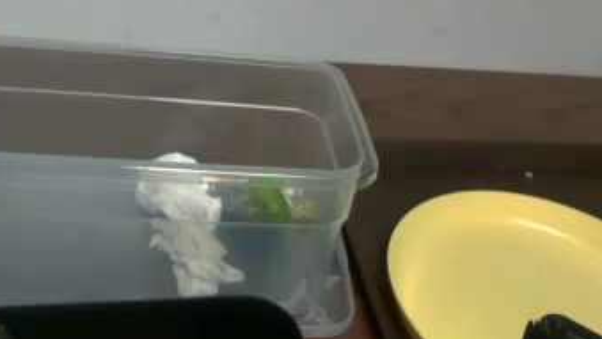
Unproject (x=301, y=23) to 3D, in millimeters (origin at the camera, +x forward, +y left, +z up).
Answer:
(590, 1, 150)

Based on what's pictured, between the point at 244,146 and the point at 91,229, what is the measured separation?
0.142m

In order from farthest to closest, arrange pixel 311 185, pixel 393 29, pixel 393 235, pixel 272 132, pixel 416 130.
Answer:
pixel 393 29
pixel 416 130
pixel 272 132
pixel 393 235
pixel 311 185

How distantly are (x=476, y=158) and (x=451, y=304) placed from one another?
170 millimetres

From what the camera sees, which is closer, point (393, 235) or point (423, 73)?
point (393, 235)

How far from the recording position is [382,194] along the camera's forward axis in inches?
16.59

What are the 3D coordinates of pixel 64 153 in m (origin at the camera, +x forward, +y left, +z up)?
(0.373, 0.157, 0.011)

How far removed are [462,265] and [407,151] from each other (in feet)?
0.409

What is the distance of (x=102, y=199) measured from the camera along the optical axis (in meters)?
0.248

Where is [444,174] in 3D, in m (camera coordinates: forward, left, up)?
(0.456, -0.111, -0.004)

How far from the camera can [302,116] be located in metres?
0.365

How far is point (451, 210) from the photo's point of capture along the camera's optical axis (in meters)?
0.391

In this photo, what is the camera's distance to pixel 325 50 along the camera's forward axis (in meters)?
0.611

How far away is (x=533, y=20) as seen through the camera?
2.063 feet

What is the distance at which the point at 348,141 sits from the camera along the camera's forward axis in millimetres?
292

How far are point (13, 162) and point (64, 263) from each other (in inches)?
2.54

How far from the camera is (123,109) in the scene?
35.9 cm

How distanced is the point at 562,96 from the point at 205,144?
42.0 cm

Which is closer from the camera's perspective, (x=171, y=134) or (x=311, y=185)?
(x=311, y=185)

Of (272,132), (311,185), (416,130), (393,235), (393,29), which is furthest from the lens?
(393,29)

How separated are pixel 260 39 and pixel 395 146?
208 millimetres

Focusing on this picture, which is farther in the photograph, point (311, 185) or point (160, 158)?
point (160, 158)

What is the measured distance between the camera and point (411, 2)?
1.958 ft
